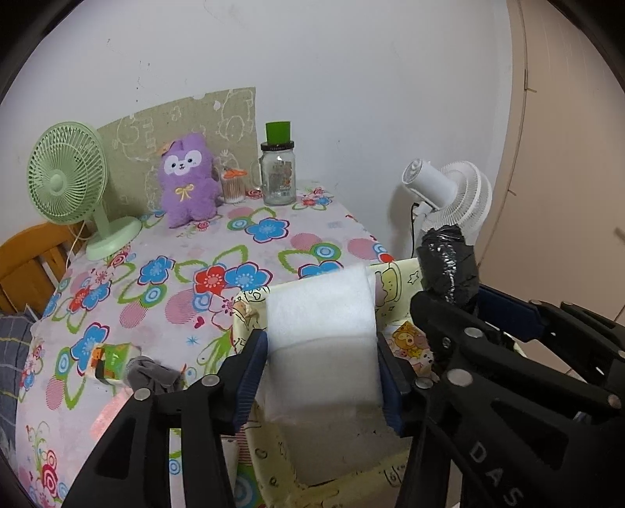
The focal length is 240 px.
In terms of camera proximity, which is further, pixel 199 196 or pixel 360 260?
pixel 199 196

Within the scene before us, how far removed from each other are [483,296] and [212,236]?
0.43 m

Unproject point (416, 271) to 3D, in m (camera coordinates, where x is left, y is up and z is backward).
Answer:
(-0.095, 0.002, -0.212)

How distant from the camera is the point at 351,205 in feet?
2.44

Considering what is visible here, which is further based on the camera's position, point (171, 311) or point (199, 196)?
point (199, 196)

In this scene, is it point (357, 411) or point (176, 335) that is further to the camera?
point (176, 335)

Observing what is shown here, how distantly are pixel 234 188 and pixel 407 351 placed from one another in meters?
0.50

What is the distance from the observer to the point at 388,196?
76.7 centimetres

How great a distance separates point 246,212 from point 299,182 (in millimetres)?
211

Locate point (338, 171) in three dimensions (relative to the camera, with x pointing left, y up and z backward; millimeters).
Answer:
(-70, 296, -659)

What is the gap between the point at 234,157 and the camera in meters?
0.54

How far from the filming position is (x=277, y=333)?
0.11 m

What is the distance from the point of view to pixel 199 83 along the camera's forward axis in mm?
384

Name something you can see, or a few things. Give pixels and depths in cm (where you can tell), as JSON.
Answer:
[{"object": "grey cloth", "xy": [152, 375], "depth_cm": 16.7}, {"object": "white foam block", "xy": [324, 313], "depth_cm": 10.8}, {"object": "table", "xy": [250, 250], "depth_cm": 38.5}, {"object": "small green packet", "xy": [113, 360]}, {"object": "purple plush toy", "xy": [190, 182], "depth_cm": 43.0}, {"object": "wooden chair", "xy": [27, 262]}]

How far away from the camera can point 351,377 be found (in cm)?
9.2

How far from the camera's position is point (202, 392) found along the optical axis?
0.218 feet

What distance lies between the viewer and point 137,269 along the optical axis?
1.141ft

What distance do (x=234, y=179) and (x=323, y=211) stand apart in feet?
0.72
